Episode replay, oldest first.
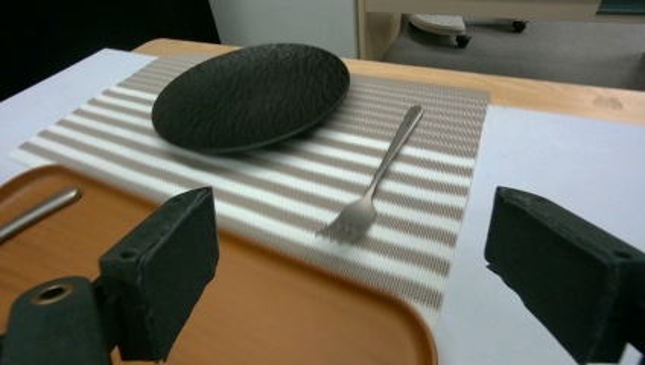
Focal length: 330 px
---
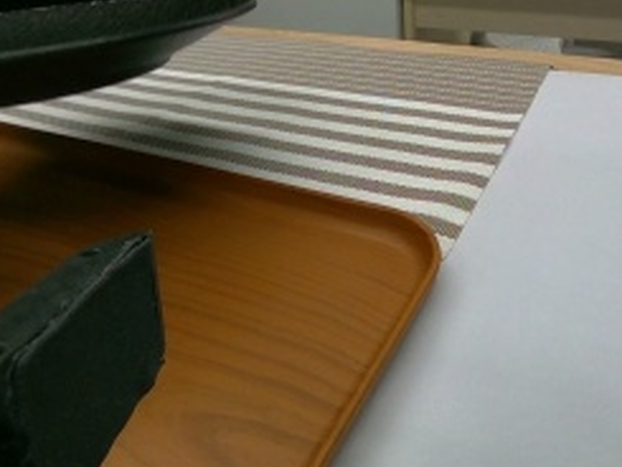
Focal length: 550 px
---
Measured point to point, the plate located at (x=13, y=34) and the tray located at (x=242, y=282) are 249 millimetres apart.
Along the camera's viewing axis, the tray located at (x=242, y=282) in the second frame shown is 230 millimetres out.
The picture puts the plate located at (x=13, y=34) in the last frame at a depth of 358 millimetres.
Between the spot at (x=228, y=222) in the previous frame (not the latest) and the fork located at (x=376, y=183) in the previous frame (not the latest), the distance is 117 millimetres.
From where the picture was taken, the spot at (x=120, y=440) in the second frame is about 176 millimetres away.
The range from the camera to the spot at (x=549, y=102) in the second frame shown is 340 millimetres.
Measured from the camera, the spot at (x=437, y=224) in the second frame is 250 millimetres away.
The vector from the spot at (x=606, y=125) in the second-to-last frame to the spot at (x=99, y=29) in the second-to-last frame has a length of 1340 millimetres.
